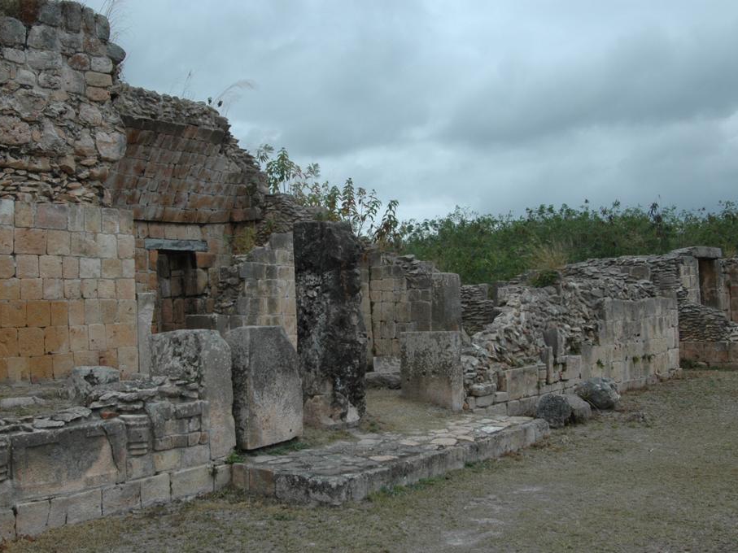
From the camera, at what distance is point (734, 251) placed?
2444cm

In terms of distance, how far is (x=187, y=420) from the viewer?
22.5 ft

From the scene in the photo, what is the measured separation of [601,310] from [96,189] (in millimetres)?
8731

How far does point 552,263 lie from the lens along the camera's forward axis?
55.2ft

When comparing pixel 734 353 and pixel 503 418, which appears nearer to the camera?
pixel 503 418

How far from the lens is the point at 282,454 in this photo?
24.8 feet

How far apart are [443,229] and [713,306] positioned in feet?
41.8

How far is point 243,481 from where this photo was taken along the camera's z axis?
7065mm

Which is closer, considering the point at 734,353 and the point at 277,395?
the point at 277,395

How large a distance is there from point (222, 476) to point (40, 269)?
470cm

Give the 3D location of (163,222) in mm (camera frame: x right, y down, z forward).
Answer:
(-4407, -1158, 16715)

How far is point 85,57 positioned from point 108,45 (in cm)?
42

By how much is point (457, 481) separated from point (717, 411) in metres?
6.23

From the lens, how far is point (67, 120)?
1064cm

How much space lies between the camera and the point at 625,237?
28.0 meters

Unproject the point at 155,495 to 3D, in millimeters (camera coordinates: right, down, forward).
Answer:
(-1784, 1835, 6533)

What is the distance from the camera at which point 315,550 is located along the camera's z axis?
5486 mm

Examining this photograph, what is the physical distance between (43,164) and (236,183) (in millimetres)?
7403

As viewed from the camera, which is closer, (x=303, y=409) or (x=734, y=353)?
(x=303, y=409)

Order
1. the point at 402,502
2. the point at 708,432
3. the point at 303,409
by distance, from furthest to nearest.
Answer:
the point at 708,432 > the point at 303,409 > the point at 402,502

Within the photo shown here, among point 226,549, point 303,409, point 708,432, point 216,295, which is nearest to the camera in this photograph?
point 226,549

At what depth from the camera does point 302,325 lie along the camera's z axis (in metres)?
8.99

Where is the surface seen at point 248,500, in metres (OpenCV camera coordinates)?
(-1.04, 1.94, 6.76)
